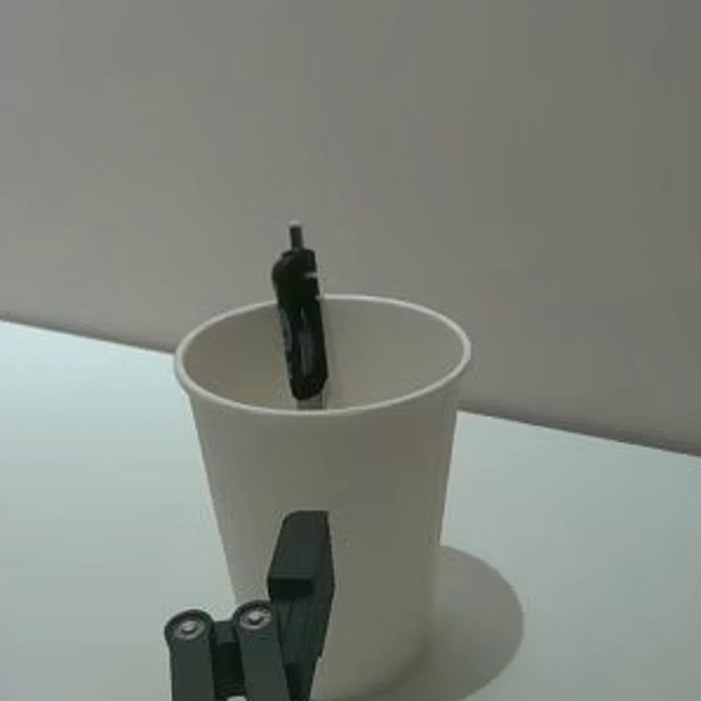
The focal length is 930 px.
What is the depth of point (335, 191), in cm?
47.0
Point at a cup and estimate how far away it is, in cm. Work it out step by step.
Pixel: (363, 459)
Opposite edges: (218, 523), (448, 462)
Span in pixels = √((448 - 218)² + (523 - 462)²) = 238 px
Real span ≈ 7.0 cm
Distance from the camera = focal length · real span / span in pixels = 930 · 7.0 / 238 = 27.4 cm
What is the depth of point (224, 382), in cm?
29.6
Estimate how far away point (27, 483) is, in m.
0.413
